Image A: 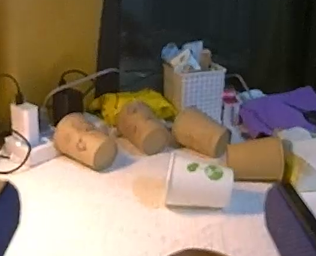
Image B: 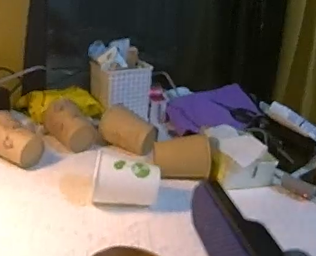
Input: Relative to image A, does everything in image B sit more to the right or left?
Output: left
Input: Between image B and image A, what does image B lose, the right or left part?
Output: left
